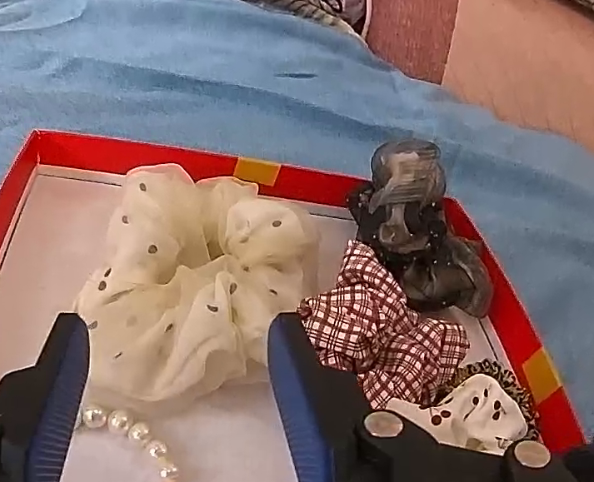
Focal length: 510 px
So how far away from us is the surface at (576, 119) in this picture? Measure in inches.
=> 24.7 in
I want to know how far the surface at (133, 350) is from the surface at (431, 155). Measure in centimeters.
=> 15.9 cm
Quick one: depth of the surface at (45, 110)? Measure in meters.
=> 0.314 m
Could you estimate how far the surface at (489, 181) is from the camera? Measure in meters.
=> 0.423 m
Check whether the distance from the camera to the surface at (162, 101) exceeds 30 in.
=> No
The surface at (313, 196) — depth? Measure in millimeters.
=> 303 mm
